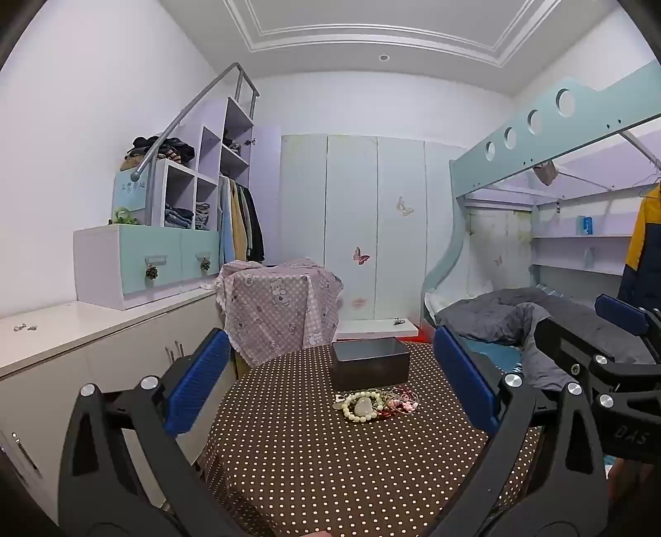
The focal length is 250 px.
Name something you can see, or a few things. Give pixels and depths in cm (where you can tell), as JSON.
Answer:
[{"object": "brown polka-dot cloth", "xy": [331, 463], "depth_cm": 23.9}, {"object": "pale bead bracelet", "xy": [362, 408]}, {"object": "open black box", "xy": [370, 362], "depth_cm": 42.2}, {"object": "white low cabinet", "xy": [83, 326]}]

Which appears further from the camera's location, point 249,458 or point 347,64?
point 347,64

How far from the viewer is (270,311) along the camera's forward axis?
117.7 centimetres

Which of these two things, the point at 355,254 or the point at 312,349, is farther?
the point at 355,254

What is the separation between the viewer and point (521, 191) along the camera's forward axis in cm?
138.5

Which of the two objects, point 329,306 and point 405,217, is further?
point 405,217

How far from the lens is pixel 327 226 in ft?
6.146

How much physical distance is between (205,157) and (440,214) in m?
1.679

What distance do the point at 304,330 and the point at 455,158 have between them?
5.648 ft

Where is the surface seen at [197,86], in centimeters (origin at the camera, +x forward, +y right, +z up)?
(140.5, -100.3, 126.2)

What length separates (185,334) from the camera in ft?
2.743

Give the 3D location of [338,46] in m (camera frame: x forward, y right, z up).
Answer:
(1.501, 0.051, 1.632)

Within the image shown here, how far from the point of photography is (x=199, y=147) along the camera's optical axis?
107.9 cm

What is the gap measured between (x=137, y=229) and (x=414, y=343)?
950mm

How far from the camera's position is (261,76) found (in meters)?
1.837

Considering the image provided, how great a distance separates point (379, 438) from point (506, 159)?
1.371m

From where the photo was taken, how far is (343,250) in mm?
1877

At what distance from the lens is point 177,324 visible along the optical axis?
798mm
